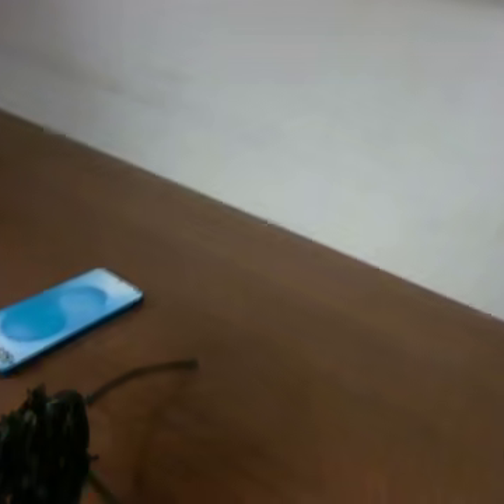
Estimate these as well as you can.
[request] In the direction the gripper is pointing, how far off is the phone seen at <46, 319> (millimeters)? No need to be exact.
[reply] around 293 millimetres
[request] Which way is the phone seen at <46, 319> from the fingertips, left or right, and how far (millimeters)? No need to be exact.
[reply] 253 millimetres to the left
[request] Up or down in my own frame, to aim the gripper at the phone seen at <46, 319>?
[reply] down
